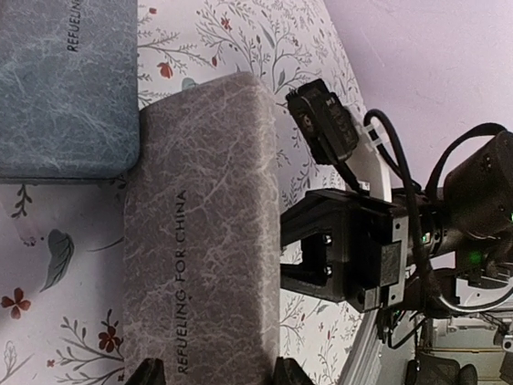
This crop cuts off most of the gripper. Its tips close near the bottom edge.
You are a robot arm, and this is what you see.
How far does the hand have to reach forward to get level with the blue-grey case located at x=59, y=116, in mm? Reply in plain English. 41 millimeters from the fingertips.
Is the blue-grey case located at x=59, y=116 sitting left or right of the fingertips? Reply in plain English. I'm going with left.
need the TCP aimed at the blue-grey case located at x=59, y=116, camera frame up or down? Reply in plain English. Looks like up.
